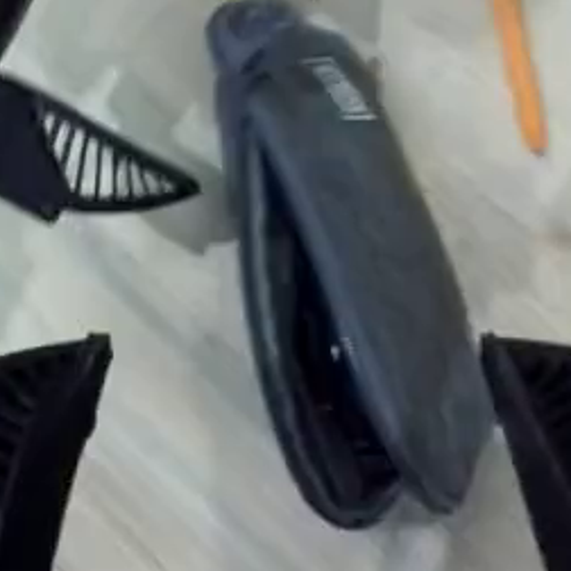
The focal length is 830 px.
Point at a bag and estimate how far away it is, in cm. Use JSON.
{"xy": [350, 270], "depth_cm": 31.3}
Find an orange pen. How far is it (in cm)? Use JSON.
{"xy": [508, 21], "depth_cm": 37.8}
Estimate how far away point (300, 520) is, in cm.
40.4
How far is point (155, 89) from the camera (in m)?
0.45
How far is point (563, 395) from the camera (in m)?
0.13
